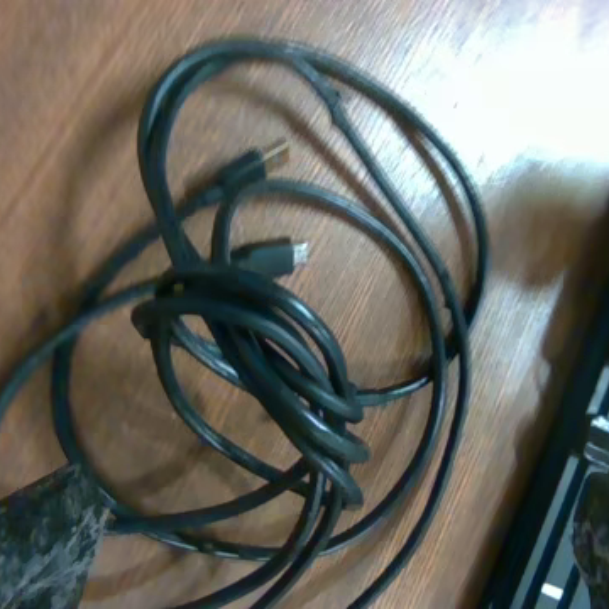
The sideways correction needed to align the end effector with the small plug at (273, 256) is 1.2 in to the left.
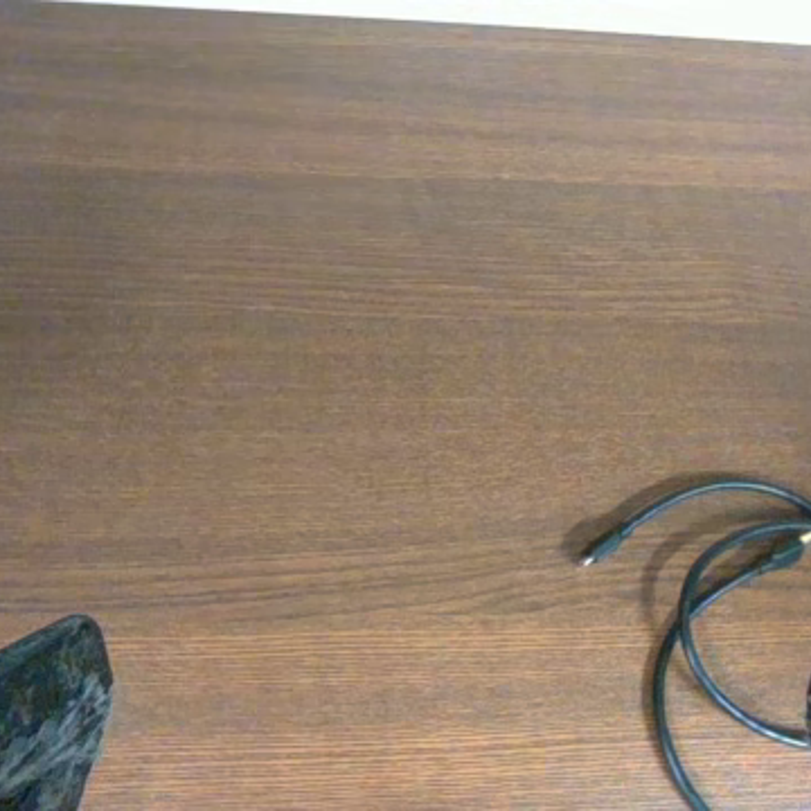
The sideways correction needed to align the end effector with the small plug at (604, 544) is 2.7 in to the right.
